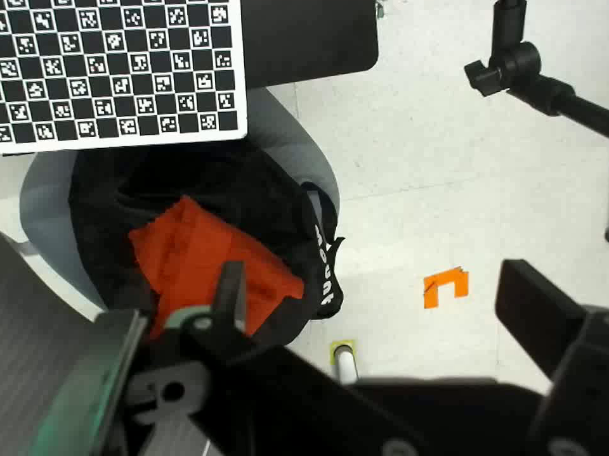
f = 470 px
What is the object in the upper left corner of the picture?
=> A black-and-white checkerboard calibration board
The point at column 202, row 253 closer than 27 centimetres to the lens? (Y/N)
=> N
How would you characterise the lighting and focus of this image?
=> The scene is brightly lit, with the pale floor looking rather washed out and the gripper parts in the foreground blurred.
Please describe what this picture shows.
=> A camera looks past dark gripper parts at a patterned calibration board, a grey seat holding black and red-orange fabric, and a pale floor with an orange bracket-shaped piece and a black jointed stand arm.
